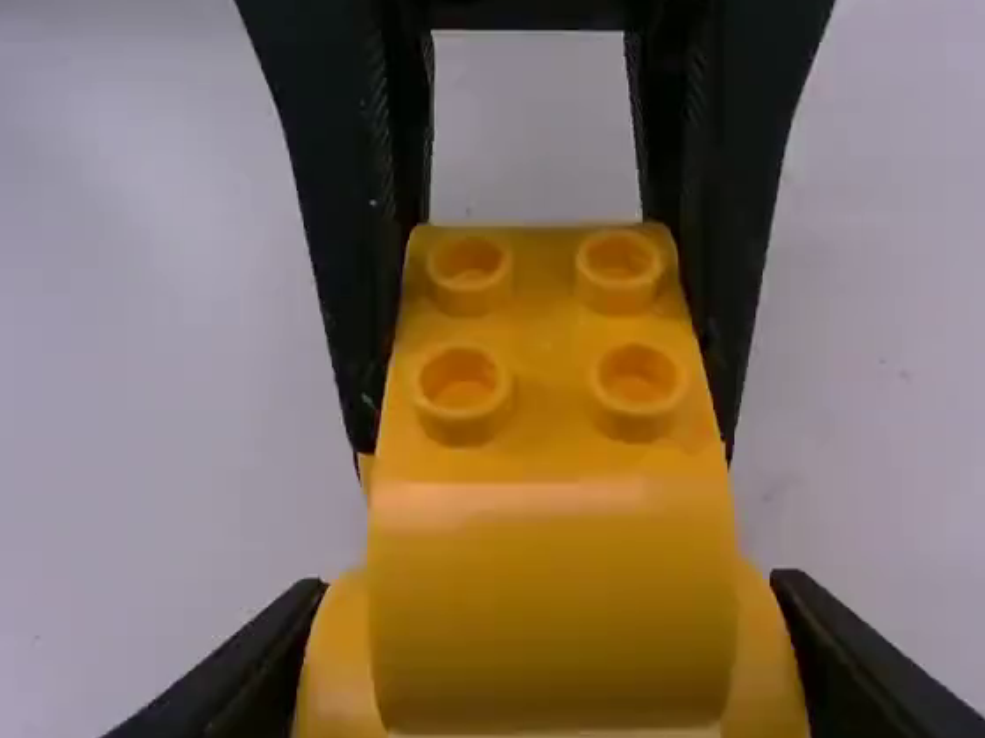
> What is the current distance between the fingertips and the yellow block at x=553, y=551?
0.036 m
